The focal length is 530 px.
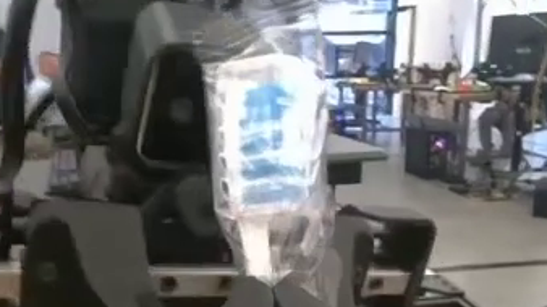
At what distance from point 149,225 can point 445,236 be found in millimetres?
3556

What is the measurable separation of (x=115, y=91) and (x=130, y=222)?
0.283 feet

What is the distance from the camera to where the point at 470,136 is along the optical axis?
4.553 metres

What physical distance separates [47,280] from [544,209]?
4286 mm

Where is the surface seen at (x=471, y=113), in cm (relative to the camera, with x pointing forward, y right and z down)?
(452.8, 162.2, -31.5)

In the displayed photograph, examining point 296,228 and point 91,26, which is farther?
point 91,26

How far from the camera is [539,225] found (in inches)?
146.72

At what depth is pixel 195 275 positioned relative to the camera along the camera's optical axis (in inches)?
6.55

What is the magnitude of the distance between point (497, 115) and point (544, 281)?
1.840 m

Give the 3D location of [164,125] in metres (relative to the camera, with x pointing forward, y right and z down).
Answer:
(0.174, -0.037, -0.009)

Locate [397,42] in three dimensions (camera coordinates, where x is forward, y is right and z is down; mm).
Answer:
(5278, 1170, -1051)

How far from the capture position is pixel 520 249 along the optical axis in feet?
10.709

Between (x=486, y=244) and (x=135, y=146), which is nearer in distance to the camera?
(x=135, y=146)

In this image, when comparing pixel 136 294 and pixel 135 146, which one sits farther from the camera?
pixel 135 146

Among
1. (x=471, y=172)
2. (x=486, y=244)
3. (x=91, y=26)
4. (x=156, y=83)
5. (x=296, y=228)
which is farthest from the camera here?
(x=471, y=172)

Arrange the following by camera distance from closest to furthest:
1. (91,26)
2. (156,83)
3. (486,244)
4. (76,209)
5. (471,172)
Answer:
(76,209), (156,83), (91,26), (486,244), (471,172)

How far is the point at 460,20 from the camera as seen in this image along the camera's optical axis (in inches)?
203.44

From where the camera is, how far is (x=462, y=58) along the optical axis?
519.5cm

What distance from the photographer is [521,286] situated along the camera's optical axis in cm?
275.9

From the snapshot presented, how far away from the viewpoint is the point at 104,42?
0.210 meters

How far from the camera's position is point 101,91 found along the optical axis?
21.1 centimetres

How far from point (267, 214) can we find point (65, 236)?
0.058 m

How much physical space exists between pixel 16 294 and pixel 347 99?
5.286 meters
